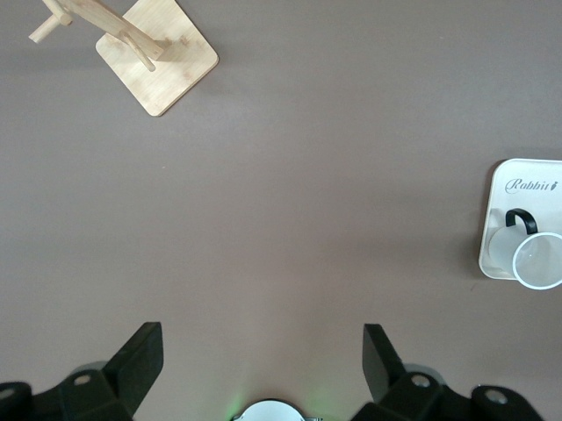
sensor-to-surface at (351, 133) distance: 0.603 m
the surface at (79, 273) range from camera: 0.683 m
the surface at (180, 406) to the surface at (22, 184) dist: 0.558 m
